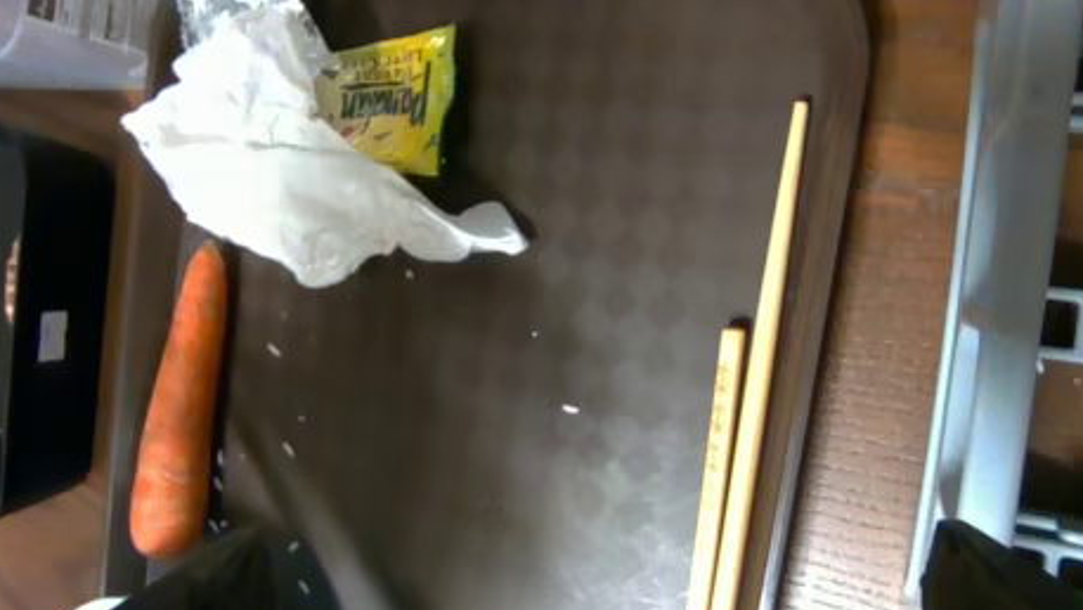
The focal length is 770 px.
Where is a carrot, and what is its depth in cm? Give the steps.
Position in the image: (171, 492)
Edge pixels: (162, 556), (202, 246)
Span in pixels = sqrt((202 - 162)**2 + (556 - 246)**2) = 313 px
True span ~ 13.2 cm
Distance = focal length * true span / span in pixels = 770 * 13.2 / 313 = 32.5 cm
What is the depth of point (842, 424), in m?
0.24
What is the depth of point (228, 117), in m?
0.28
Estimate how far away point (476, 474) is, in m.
0.29
